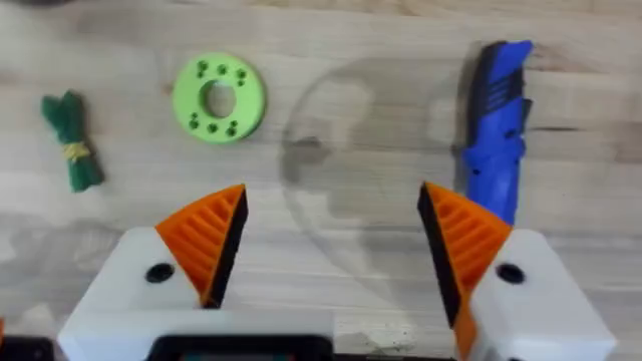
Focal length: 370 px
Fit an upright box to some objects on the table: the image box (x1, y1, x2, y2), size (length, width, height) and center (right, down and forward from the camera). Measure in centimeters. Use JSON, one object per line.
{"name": "blue utility knife", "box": [463, 41, 534, 226], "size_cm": [17.0, 5.3, 4.1], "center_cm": [17.0, -4.8, 36.4]}
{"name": "green plastic ring", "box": [173, 53, 265, 143], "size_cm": [8.9, 8.4, 2.1], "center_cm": [-10.1, -8.2, 37.3]}
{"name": "green twist tie bundle", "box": [41, 90, 103, 193], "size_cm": [9.8, 3.3, 2.8], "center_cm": [-25.1, -4.1, 38.2]}

